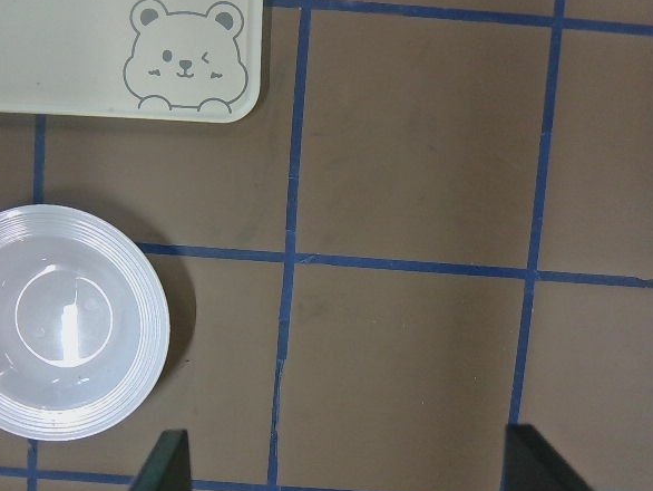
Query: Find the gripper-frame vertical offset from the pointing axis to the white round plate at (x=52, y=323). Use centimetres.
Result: Shift 5.0 centimetres down.
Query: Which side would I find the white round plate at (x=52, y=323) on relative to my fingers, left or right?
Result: Left, I think.
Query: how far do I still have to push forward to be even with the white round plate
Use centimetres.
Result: Still 34.2 centimetres.
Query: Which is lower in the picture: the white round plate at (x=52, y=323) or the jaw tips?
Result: In the picture, the jaw tips appear lower than the white round plate at (x=52, y=323).
